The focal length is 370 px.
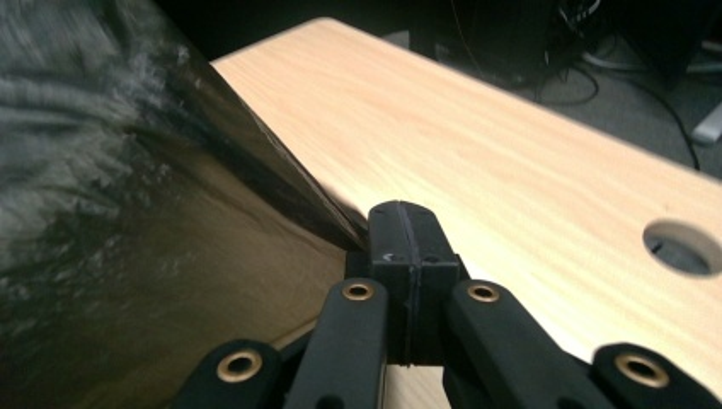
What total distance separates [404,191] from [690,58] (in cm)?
153.3

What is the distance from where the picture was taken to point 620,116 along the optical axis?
57.84 inches

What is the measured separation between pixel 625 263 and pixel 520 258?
0.237ft

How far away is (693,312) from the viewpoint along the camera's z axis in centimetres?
23.4

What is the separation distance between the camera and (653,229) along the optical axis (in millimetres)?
279

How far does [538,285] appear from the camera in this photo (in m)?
0.256

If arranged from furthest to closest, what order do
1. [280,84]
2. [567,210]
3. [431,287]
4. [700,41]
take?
1. [700,41]
2. [280,84]
3. [567,210]
4. [431,287]

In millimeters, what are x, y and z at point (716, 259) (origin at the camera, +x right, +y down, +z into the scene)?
(248, 39, 257)

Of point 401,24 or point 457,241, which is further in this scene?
point 401,24

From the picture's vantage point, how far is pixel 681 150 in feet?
4.285

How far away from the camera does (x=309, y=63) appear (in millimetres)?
492

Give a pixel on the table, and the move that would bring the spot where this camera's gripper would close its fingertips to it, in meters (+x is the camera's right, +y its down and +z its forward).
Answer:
[683,246], offset (0.226, 0.024, 0.155)

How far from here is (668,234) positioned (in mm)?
275

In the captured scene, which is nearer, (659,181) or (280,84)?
(659,181)

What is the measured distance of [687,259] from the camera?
259mm

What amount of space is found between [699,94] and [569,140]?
67.35 inches

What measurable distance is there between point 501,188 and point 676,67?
1.486 m

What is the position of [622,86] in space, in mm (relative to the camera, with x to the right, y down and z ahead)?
(1140, -514, 1598)
